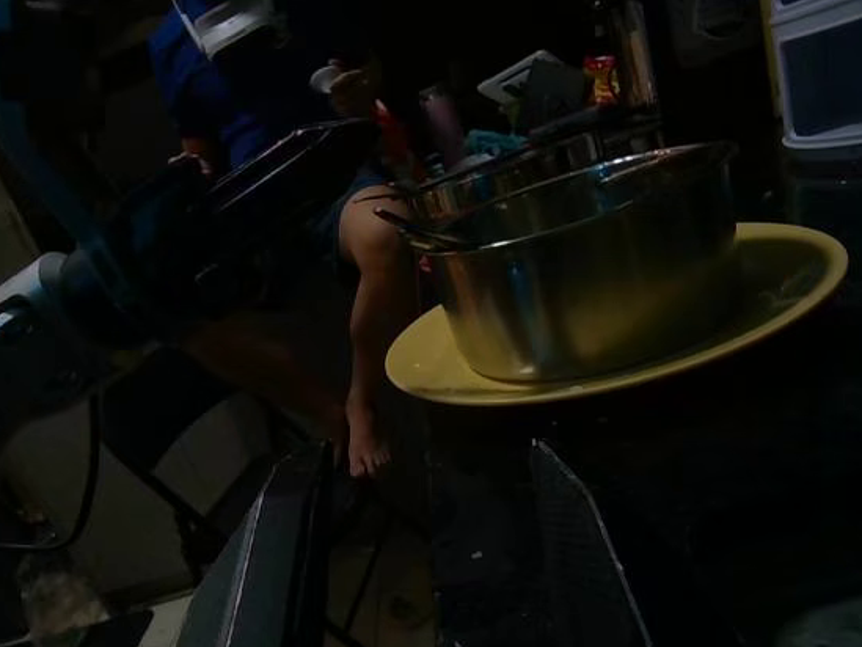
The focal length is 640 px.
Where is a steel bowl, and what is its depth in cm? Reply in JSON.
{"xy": [599, 269], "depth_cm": 24.4}
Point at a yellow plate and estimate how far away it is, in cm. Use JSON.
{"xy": [795, 266], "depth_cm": 26.6}
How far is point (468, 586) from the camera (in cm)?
17.9
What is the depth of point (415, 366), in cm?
32.1
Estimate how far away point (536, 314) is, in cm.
25.8
